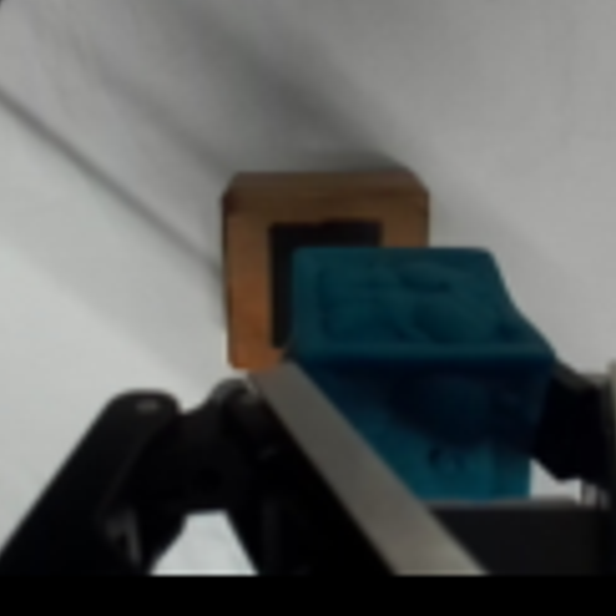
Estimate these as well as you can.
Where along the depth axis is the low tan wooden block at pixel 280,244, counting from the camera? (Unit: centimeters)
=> Approximately 26.1 cm
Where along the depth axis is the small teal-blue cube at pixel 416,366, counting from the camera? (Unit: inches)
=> Approximately 5.0 in
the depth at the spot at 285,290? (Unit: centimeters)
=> Approximately 27.0 cm
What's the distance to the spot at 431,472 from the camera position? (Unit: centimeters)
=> Approximately 13.7 cm
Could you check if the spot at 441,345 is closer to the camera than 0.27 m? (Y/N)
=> Y
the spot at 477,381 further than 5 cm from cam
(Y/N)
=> Y
